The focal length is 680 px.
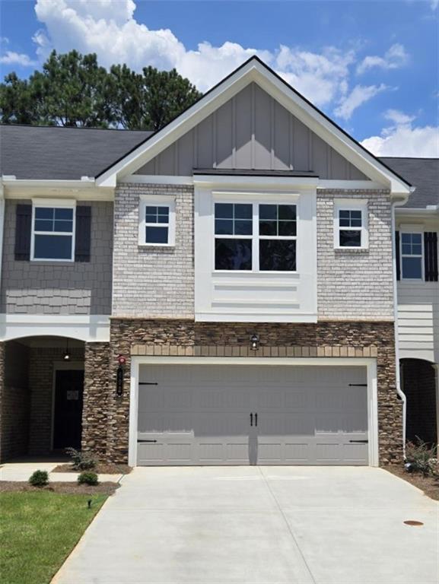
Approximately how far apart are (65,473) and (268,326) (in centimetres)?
529

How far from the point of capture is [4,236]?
15445 millimetres

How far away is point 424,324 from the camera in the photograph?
16.4 meters

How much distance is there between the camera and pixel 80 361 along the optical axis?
18.3 meters

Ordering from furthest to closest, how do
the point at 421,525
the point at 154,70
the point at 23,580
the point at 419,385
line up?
the point at 154,70
the point at 419,385
the point at 421,525
the point at 23,580

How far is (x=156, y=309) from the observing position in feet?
49.3

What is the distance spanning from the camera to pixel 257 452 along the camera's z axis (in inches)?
592

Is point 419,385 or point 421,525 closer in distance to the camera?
point 421,525

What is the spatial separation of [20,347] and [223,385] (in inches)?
211

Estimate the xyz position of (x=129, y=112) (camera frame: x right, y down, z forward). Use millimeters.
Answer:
(-4585, -9151, 34844)

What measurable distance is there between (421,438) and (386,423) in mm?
3266

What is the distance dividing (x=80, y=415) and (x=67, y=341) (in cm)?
207

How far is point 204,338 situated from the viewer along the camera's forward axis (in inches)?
591

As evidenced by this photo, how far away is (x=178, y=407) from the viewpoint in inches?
592

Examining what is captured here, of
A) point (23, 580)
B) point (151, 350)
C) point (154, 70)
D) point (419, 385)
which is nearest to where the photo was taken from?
point (23, 580)

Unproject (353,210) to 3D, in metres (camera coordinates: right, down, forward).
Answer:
(3.08, -1.88, 15.67)

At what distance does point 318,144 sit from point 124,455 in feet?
27.0

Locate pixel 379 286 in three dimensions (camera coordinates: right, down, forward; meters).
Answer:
(3.61, -0.13, 15.41)

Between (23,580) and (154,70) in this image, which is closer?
(23,580)

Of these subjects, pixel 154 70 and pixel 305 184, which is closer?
pixel 305 184

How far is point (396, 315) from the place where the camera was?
50.5 feet

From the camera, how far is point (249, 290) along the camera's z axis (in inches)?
590

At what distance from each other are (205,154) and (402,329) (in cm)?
624
